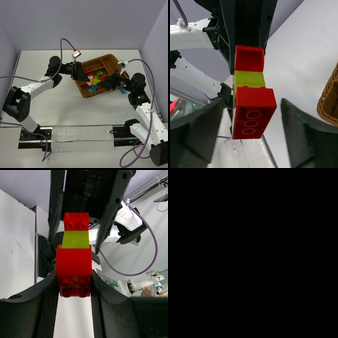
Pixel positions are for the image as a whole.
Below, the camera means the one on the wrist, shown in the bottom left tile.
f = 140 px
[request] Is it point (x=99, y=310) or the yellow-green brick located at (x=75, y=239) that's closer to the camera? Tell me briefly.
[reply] The nearer one is point (x=99, y=310).
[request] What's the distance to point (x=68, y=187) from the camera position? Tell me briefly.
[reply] About 19.9 cm.
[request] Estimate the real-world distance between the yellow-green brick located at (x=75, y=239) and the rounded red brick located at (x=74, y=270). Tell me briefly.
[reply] About 4.1 cm, straight-line.
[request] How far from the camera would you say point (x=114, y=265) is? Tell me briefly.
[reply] It's about 173.1 cm away.
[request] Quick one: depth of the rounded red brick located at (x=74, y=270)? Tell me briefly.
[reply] About 11.9 cm.
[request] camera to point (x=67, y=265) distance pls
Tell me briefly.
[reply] I'd estimate 11.9 cm.
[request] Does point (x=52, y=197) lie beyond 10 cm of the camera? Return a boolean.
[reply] True
